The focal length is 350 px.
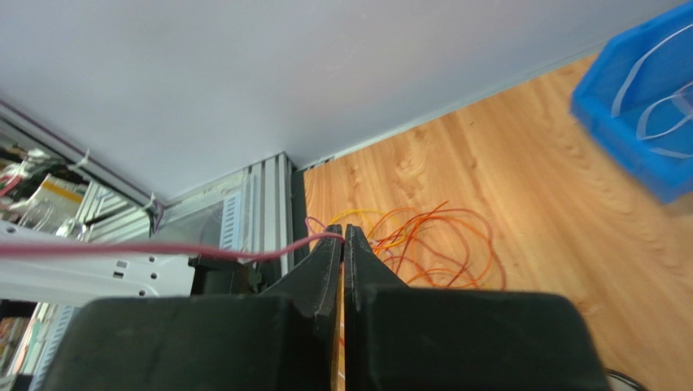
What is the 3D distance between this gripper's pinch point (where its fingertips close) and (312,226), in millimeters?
393

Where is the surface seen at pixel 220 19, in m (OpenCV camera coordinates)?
(-0.162, -0.229, 0.462)

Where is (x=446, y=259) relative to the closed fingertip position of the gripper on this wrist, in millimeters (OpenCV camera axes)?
(127, 63, 274)

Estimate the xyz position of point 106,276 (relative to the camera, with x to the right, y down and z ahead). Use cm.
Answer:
(-21.3, 7.6, 31.4)

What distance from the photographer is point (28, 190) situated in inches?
98.06

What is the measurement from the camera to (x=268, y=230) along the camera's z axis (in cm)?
57.0

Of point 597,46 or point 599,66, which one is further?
point 597,46

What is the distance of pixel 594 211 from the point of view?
15.14 inches

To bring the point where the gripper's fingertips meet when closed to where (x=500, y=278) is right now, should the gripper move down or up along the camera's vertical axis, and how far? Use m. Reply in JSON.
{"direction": "down", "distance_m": 0.077}

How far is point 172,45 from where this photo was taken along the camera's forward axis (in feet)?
1.576

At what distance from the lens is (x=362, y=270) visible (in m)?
0.094

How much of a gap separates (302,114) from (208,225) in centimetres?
26.2

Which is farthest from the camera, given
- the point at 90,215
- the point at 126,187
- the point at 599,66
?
the point at 90,215

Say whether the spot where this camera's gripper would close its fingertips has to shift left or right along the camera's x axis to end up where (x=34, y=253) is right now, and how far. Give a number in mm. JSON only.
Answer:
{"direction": "left", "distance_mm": 256}

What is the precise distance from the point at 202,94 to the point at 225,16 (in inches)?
5.24

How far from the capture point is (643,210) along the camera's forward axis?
1.196ft

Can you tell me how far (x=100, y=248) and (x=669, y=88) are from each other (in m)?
0.647

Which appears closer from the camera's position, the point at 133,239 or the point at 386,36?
the point at 386,36

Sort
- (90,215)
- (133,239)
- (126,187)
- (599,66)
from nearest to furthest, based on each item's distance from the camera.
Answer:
(599,66) → (126,187) → (133,239) → (90,215)

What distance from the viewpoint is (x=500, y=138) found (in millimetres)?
485

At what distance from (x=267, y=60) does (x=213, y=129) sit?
6.46 inches

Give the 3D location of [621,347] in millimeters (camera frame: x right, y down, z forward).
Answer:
(253, 140, 314)

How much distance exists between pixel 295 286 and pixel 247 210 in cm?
55.2

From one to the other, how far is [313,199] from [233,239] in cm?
15.5

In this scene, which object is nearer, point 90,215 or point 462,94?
point 462,94

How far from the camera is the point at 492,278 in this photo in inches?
15.39

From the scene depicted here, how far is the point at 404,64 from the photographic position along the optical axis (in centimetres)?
54.6
